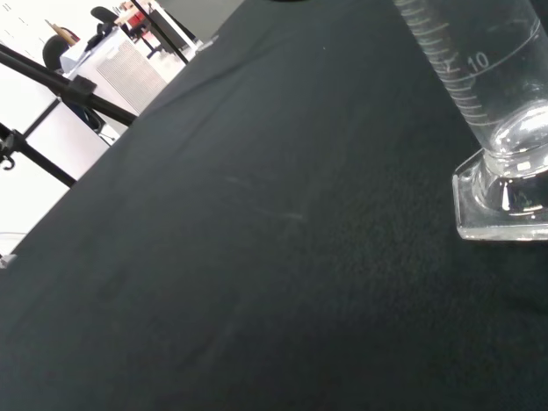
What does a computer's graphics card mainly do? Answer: It renders the images and video that are shown on the screen.
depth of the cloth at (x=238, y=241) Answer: 27.6 cm
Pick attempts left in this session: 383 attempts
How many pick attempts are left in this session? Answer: There are 383 attempts left in this session.
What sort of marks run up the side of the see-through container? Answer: It has a scale of short pale lines for reading volume.
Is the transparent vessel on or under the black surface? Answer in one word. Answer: On
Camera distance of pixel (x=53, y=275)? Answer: 44.3 cm
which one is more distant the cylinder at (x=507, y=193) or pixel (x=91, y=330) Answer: Pixel (x=91, y=330)
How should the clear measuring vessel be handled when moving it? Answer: Grip it gently around its upright body and keep it level so it doesn't tip or break.
